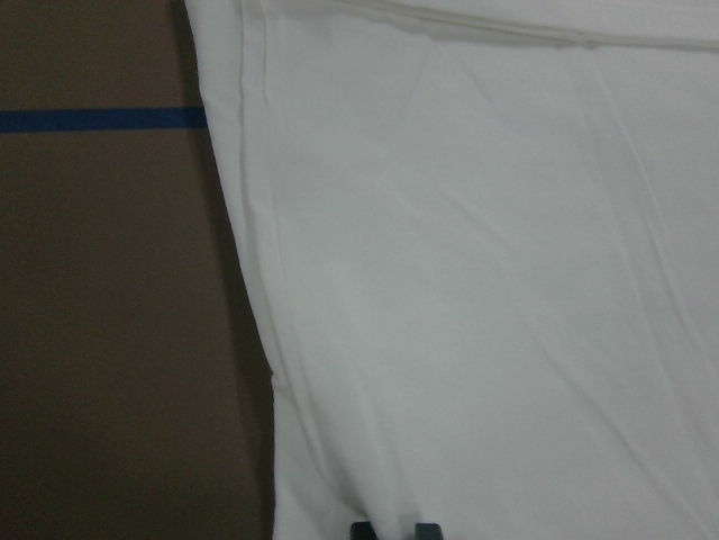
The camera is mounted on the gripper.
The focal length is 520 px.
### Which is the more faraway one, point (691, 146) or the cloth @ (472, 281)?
point (691, 146)

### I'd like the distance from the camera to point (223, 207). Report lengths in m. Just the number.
0.202

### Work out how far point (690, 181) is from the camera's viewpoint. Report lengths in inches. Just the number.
9.6

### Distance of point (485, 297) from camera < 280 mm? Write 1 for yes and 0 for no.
1

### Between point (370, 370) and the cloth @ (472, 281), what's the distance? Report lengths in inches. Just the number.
2.2

